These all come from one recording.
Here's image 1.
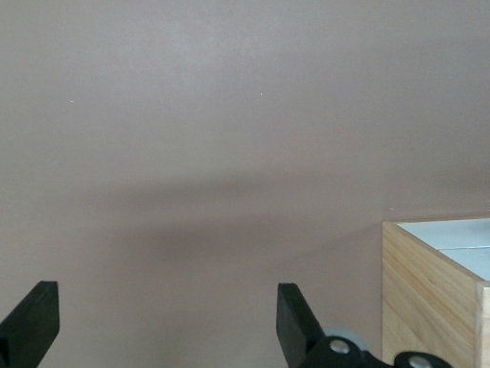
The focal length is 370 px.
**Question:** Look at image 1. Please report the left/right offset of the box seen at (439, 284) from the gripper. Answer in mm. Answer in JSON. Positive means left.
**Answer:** {"left_mm": -298}

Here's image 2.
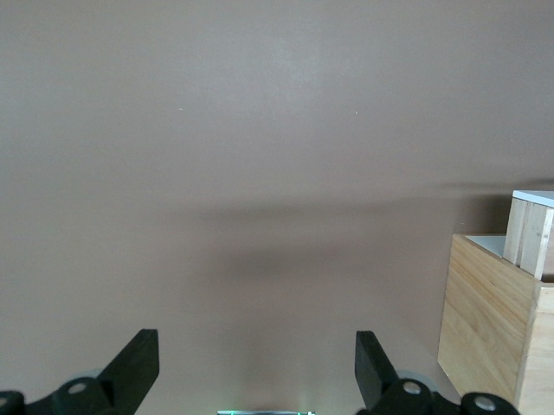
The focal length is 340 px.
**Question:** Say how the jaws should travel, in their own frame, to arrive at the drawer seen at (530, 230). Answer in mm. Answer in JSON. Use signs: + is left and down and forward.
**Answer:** {"left_mm": -333, "down_mm": -14, "forward_mm": 267}

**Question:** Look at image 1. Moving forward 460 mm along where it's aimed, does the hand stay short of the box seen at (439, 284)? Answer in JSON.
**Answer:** {"answer": false}

